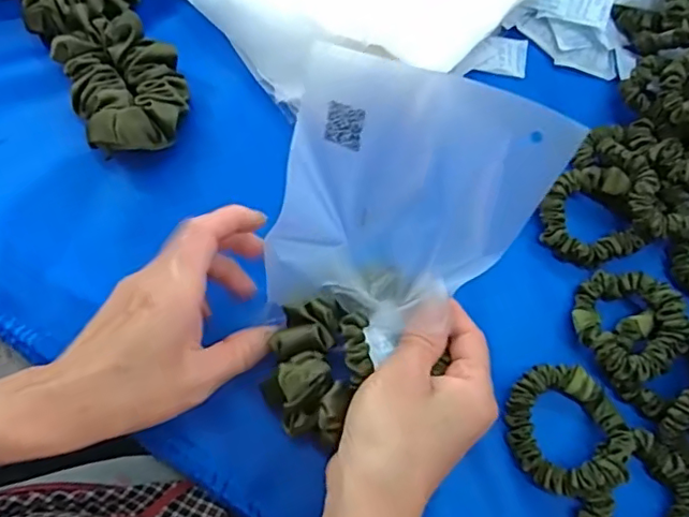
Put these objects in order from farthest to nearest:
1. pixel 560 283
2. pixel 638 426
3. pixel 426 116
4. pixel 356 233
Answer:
pixel 560 283
pixel 638 426
pixel 356 233
pixel 426 116

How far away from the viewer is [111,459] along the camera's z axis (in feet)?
1.559

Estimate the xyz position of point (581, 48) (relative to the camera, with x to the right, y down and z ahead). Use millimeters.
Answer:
(166, -147, 426)

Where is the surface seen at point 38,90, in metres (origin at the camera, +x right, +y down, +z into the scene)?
(-0.208, -0.114, 0.413)

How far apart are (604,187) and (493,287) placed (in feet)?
0.317

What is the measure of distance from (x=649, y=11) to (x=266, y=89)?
0.272 metres

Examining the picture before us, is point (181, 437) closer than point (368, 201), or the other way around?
point (368, 201)

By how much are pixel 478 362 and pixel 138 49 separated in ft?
0.943

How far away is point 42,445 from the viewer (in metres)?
0.279

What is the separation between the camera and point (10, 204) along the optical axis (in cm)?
38.4

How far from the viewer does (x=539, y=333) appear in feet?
1.190

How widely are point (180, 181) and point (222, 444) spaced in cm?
16.5

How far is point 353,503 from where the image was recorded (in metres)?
0.255

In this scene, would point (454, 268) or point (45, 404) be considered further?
point (454, 268)

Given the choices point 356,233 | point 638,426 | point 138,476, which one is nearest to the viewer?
point 356,233

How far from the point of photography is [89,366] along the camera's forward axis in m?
0.284

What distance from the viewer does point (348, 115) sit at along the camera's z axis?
289mm

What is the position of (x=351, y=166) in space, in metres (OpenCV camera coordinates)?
(0.003, -0.045, 0.300)

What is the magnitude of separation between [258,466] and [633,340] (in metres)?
0.228

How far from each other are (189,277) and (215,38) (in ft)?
0.690

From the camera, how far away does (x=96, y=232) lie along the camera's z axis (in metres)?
0.377

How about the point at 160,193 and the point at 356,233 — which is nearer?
the point at 356,233

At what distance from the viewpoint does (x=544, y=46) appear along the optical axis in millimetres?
431
